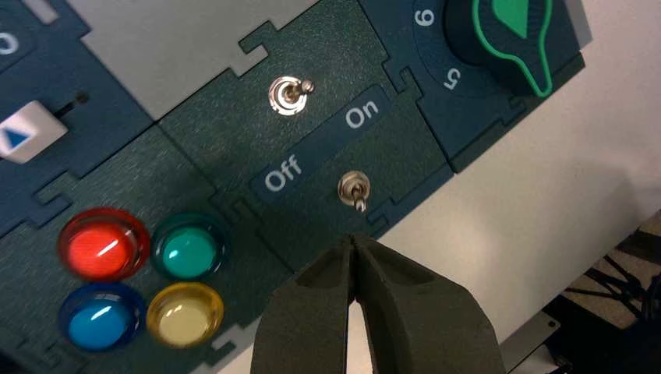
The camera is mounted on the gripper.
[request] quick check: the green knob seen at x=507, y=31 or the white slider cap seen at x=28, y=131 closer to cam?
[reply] The white slider cap.
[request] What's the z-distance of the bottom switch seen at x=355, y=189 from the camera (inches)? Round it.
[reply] 6 inches.
